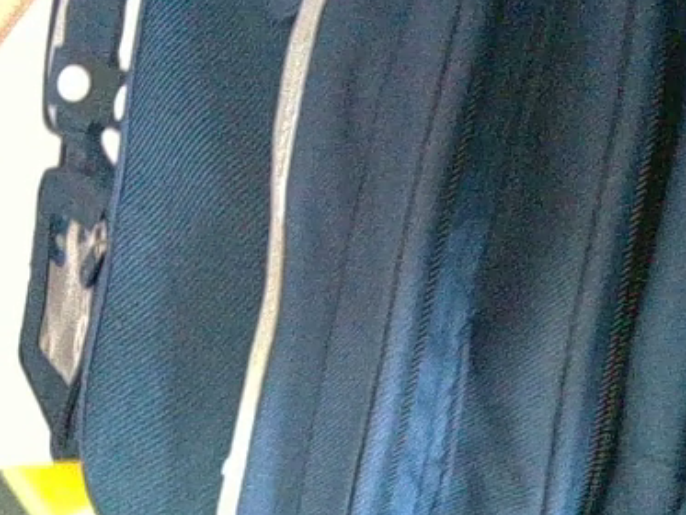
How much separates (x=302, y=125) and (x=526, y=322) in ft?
0.236

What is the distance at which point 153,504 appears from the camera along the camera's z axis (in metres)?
0.243

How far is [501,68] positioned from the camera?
15.2 cm

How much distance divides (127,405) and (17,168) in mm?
461

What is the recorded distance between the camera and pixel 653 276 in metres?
0.137

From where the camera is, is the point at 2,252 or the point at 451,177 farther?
the point at 2,252

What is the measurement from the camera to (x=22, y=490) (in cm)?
27.8

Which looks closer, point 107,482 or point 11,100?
point 107,482

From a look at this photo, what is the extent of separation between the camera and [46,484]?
28.2 cm

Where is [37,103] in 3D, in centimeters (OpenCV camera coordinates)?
(-24.3, -12.2, 62.8)

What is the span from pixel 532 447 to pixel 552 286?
3.5 centimetres

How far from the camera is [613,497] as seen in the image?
5.74 inches

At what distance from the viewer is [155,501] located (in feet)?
0.795

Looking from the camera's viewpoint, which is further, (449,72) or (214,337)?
(214,337)

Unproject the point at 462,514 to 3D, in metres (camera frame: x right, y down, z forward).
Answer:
(0.028, 0.060, 0.162)

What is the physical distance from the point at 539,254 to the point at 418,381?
0.039m

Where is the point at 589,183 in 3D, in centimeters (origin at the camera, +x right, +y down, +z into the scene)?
(4.9, -1.5, 14.2)

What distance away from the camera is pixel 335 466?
16.6 centimetres

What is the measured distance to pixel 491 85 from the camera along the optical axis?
15.2cm

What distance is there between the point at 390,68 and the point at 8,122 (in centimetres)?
59.3

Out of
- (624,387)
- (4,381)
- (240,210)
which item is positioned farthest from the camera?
(4,381)

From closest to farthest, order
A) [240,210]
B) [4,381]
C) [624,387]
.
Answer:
[624,387] < [240,210] < [4,381]
